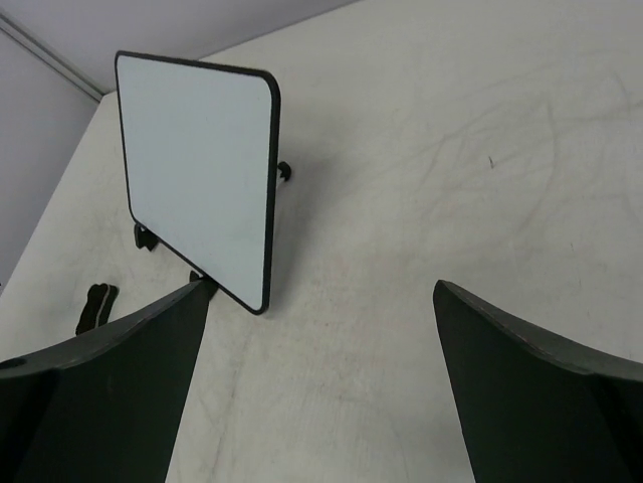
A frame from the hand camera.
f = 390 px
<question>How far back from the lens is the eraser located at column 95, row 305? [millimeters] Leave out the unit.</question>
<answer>505</answer>
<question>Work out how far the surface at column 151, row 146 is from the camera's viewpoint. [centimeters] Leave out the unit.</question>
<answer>43.7</answer>
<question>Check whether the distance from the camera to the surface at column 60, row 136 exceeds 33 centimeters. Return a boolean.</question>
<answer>True</answer>
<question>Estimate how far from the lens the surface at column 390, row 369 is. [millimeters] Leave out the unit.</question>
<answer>304</answer>
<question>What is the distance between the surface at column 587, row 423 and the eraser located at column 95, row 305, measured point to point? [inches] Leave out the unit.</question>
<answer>22.0</answer>
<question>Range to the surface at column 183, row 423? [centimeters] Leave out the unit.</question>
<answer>37.8</answer>
